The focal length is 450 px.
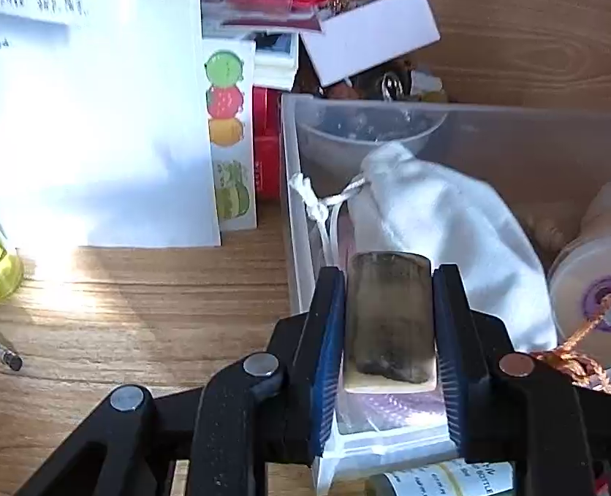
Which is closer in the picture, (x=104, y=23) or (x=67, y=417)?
(x=104, y=23)

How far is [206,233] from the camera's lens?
24.1 cm

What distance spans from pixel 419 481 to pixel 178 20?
0.183m

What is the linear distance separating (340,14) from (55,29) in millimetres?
145

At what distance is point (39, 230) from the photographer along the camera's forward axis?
0.228 meters

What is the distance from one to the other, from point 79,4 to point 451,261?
0.136 metres

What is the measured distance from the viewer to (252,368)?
0.282 ft

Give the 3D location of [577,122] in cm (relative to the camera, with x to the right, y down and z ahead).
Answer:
(16.0, -7.1, 22.4)

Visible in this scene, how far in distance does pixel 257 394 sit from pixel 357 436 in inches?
1.55

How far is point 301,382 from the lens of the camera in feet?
0.276

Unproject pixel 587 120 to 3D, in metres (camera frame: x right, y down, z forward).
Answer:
(0.169, -0.073, 0.223)

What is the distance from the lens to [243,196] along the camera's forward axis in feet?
0.786

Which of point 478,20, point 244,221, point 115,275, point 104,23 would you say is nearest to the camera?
point 104,23

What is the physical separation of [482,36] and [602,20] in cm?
11.8

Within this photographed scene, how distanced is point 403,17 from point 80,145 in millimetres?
179

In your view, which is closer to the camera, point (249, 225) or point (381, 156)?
point (381, 156)

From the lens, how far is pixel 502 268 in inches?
5.10

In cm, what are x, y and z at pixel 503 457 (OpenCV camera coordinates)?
(3.4, 4.1, 7.1)

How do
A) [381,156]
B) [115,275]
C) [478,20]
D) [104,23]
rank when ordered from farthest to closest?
[478,20] > [115,275] > [381,156] > [104,23]

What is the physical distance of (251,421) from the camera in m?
0.074

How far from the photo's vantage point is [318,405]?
0.082m

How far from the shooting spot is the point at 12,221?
21.9 centimetres

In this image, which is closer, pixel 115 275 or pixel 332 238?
pixel 332 238
